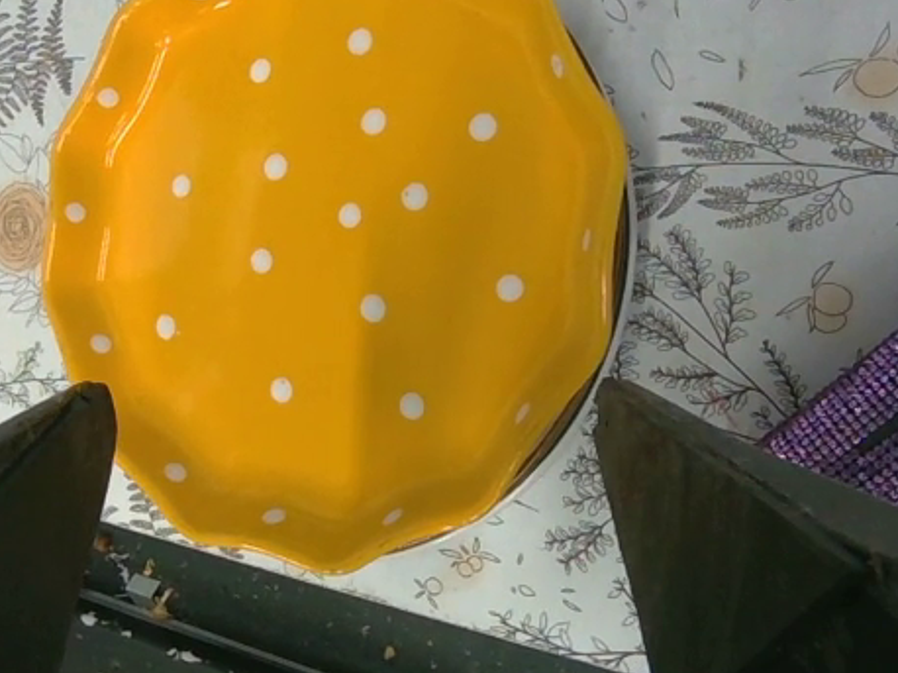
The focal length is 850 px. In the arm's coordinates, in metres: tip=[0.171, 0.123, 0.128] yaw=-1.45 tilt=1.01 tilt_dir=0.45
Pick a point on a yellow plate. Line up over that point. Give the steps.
Yellow plate: pixel (340, 163)
Going straight down, the gripper lands at: (507, 378)
Error right in the picture ≈ -0.052 m
Error up in the picture ≈ 0.064 m
Picture right, in the arm's axes = (cos(yaw), sin(yaw)) = (cos(-1.45), sin(-1.45)) = (0.121, -0.993)
Picture up, in the arm's axes = (-sin(yaw), cos(yaw)) = (0.993, 0.121)
Move = error right × picture right + error up × picture up = -0.052 × (0.121, -0.993) + 0.064 × (0.993, 0.121) = (0.057, 0.059) m
Goal = tip + move = (0.171, 0.123) + (0.057, 0.059) = (0.228, 0.182) m
Length of the move = √(0.057² + 0.059²) = 0.082 m
Lined up before the move (within 0.02 m)? 0.082 ≥ 0.02, so no
